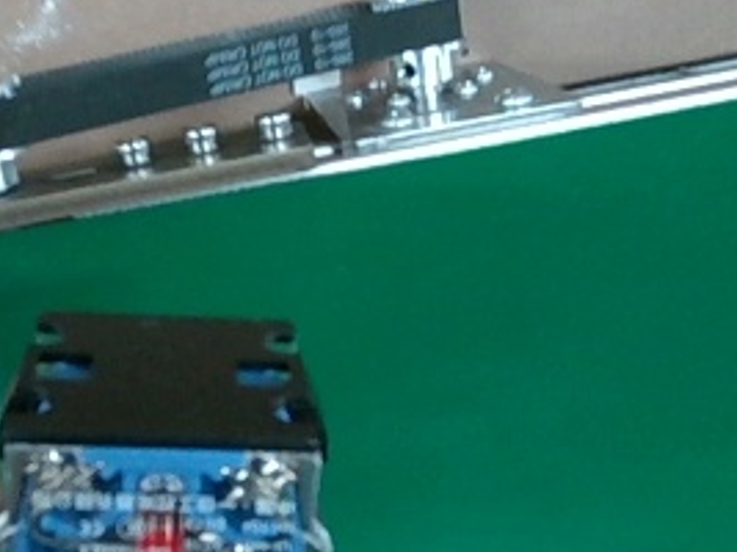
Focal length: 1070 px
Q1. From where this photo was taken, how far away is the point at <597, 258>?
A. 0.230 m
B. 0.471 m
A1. A.

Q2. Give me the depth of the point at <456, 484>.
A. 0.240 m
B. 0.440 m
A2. A.

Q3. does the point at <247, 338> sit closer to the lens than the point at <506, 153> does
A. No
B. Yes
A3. B.

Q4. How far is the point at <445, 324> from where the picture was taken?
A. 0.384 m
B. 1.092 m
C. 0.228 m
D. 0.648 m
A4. C.

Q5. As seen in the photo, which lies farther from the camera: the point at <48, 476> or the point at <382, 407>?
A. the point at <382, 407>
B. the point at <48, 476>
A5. A.

